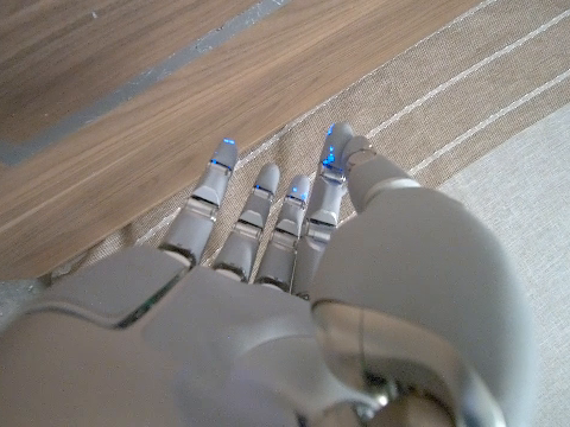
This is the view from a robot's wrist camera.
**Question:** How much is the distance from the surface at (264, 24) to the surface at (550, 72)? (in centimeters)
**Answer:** about 68.0 centimeters

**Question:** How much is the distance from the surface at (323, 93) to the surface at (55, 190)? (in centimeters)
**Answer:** about 44.8 centimeters

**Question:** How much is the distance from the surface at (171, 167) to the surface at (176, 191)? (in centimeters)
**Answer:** about 8.7 centimeters

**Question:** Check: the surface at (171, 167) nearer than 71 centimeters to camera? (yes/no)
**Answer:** yes

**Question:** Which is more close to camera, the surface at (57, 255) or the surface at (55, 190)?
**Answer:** the surface at (55, 190)

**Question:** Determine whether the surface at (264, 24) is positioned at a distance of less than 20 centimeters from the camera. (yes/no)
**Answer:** no

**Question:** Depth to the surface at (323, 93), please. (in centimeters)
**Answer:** about 52.3 centimeters

